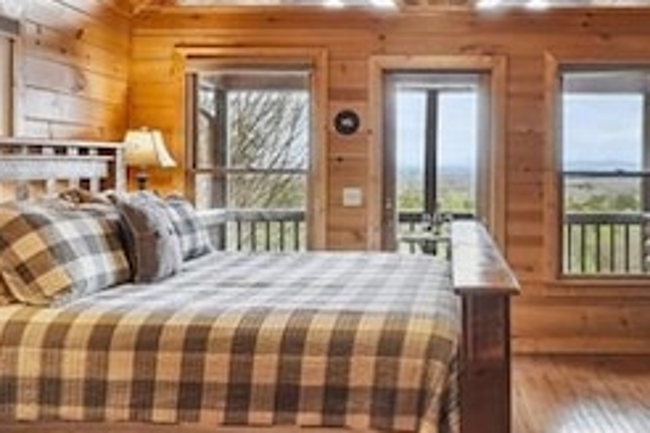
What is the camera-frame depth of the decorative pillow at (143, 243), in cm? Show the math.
Edges: (139, 191), (161, 281)
Real span across the line of sight ≈ 38.2 cm
Span in pixels = √((161 − 139)² + (281 − 191)²) = 93 px
Focal length ≈ 760 px
Depth = focal length × real span ÷ span in pixels = 760 × 38.2 ÷ 93 = 312.2 cm
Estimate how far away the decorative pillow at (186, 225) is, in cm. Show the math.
Edges: (173, 196), (196, 259)
Real span across the line of sight ≈ 34.2 cm
Span in pixels = √((196 − 173)² + (259 − 196)²) = 67 px
Depth = focal length × real span ÷ span in pixels = 760 × 34.2 ÷ 67 = 387.9 cm
